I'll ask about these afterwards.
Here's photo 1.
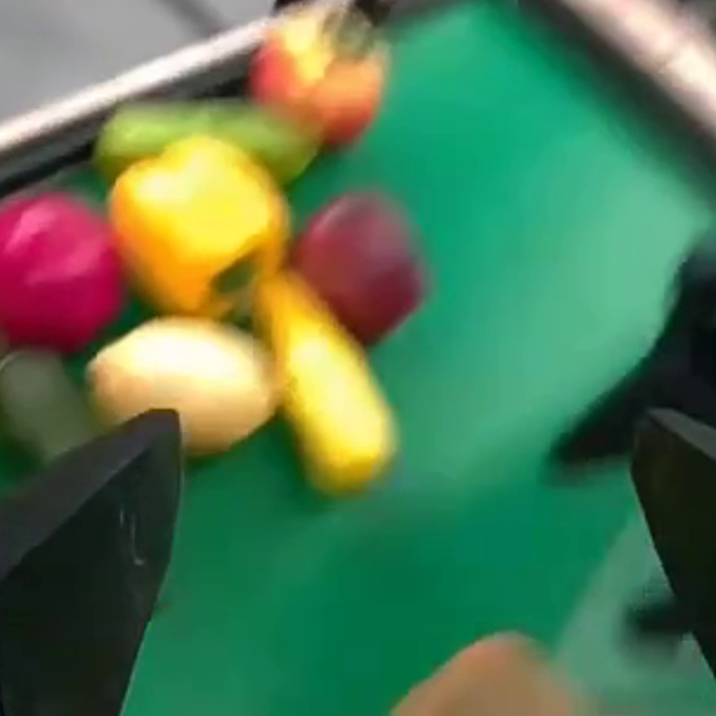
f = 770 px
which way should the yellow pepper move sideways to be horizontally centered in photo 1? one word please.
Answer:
right
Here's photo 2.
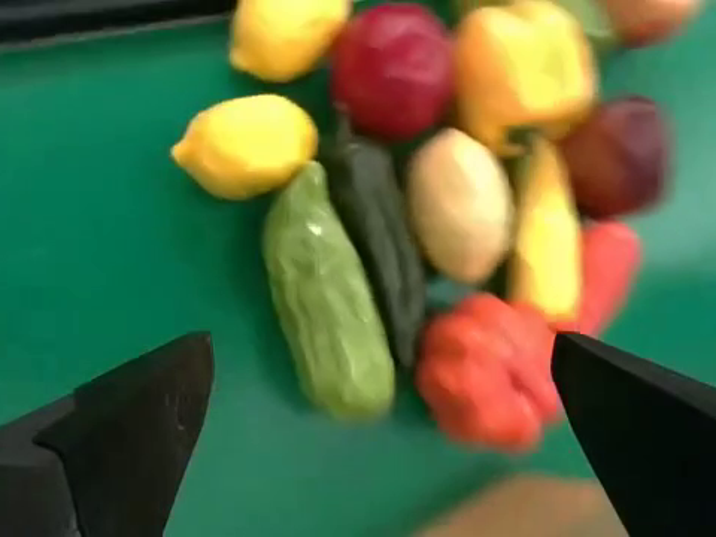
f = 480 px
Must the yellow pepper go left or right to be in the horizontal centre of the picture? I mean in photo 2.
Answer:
left
